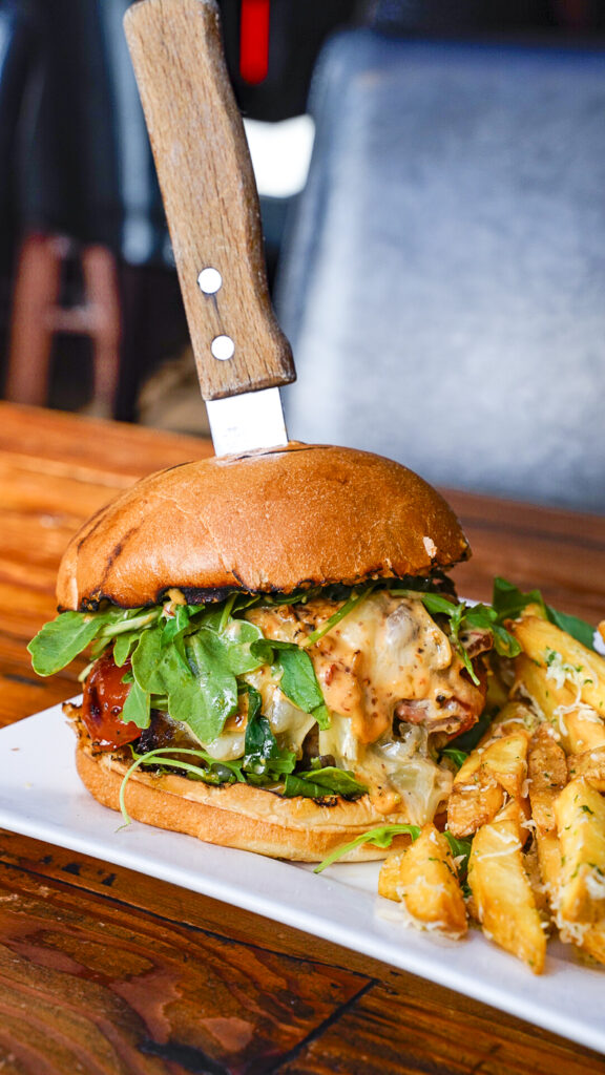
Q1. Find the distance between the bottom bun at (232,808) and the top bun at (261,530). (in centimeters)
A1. Just about 8.0 cm.

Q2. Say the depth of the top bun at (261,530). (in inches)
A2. Looks like 18.2 in.

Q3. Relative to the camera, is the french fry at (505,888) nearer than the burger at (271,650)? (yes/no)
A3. yes

